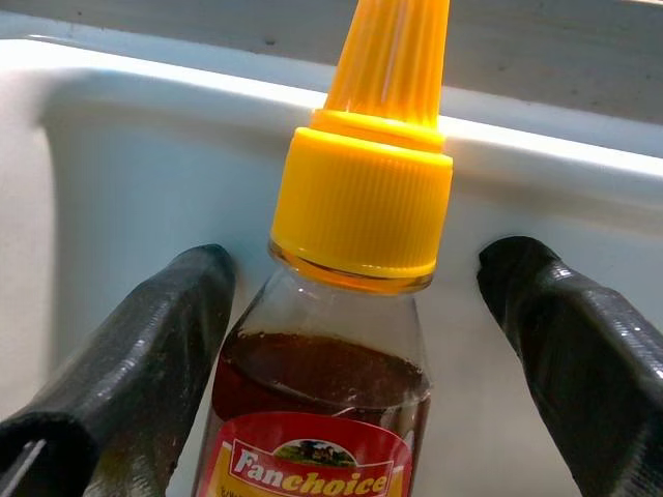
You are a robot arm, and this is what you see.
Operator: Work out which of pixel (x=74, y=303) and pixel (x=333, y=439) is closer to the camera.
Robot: Looks like pixel (x=333, y=439).
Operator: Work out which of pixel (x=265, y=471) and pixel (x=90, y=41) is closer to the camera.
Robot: Looks like pixel (x=265, y=471).
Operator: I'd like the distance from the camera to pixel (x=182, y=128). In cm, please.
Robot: 8.9 centimeters or so.
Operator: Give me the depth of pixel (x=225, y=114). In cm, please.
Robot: 8.7 centimeters, roughly.
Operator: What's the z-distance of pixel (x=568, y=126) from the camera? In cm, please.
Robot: Pixel (x=568, y=126) sits about 9.5 centimeters away.
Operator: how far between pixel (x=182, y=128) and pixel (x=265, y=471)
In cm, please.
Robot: It comes to 7.1 centimeters.
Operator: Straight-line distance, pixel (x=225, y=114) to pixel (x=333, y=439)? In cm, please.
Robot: Estimated: 6.7 centimeters.
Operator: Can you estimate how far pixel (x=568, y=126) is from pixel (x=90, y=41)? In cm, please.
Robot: roughly 11.5 centimeters
